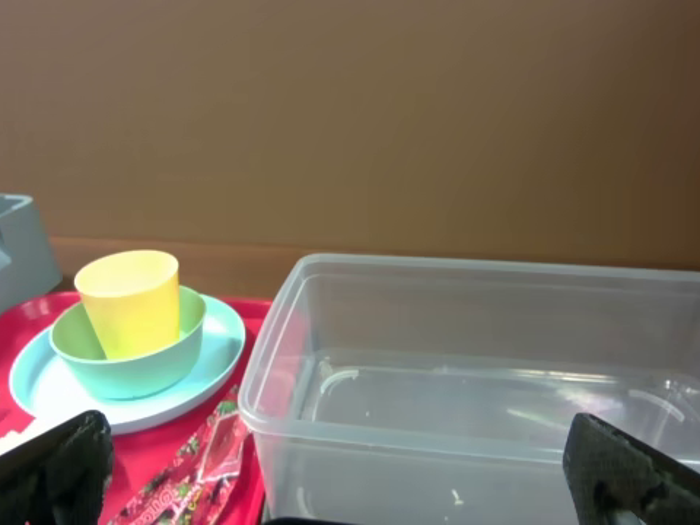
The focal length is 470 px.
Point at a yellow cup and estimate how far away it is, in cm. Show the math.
Location: (130, 336)
Edge pixels: (89, 317), (178, 287)
Apparent size = sqrt((178 - 89)^2 + (317 - 287)^2) = 94 px
Actual size ≈ 6.7 cm
Distance = focal length * actual size / apparent size = 470 * 6.7 / 94 = 33.5 cm
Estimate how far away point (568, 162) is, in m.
0.547
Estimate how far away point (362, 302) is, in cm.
37.2
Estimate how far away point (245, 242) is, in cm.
64.0
